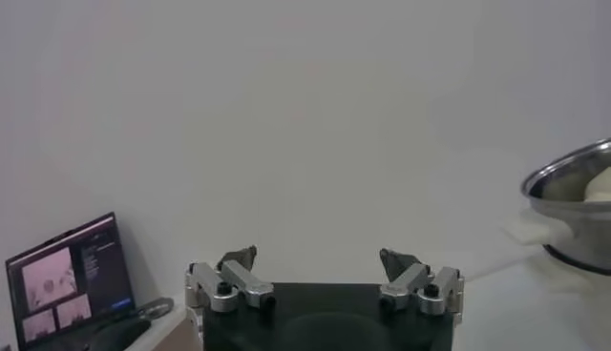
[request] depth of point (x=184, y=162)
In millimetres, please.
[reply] Depth: 767mm.
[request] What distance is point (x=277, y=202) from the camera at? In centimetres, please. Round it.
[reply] Looks like 73cm.
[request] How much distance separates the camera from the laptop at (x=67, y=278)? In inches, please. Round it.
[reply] 32in, roughly.
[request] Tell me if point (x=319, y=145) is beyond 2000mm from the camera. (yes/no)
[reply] no
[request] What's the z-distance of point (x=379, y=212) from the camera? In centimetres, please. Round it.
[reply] That's 69cm.
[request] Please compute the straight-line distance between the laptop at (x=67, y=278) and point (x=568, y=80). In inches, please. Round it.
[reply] Around 48in.
